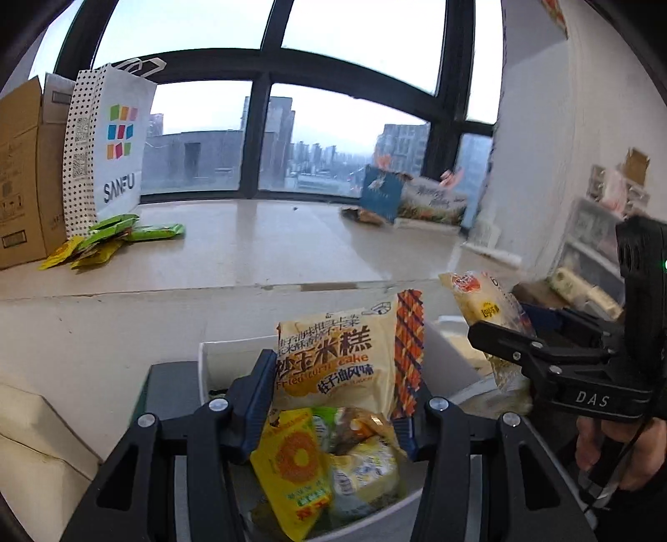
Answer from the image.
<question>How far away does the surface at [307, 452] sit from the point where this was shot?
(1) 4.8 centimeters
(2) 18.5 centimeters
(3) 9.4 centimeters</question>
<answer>(2) 18.5 centimeters</answer>
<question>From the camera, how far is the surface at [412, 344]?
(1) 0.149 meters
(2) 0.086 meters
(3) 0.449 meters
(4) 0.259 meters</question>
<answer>(2) 0.086 meters</answer>
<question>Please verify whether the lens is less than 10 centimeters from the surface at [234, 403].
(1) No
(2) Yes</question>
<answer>(2) Yes</answer>
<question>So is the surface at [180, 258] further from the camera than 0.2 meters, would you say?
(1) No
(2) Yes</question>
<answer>(2) Yes</answer>
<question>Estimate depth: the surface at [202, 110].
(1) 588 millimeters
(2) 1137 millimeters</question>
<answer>(1) 588 millimeters</answer>
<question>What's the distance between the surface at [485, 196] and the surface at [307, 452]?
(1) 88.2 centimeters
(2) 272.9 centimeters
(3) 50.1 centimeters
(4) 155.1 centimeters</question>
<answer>(1) 88.2 centimeters</answer>
